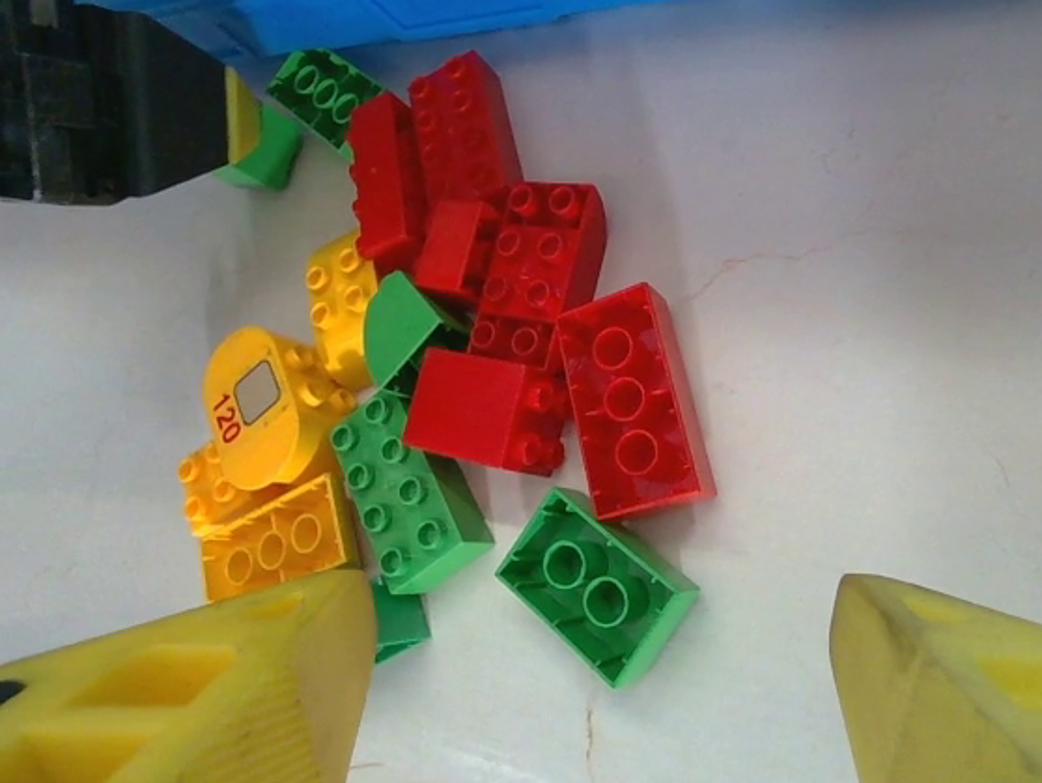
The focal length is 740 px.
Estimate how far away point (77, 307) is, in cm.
37.5
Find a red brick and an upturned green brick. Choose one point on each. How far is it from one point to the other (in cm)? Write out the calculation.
Red brick: at (635, 398), depth ≈ 21.4 cm
Upturned green brick: at (598, 585), depth ≈ 20.2 cm
Offset in the image plane ≈ 5.2 cm
Depth offset = 21.4 - 20.2 = 1.2 cm
Total distance = sqrt(offset in the image plane^2 + depth offset^2) = sqrt(5.2^2 + 1.2^2) = 5.3 cm
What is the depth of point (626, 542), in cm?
20.5
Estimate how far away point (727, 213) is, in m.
0.237
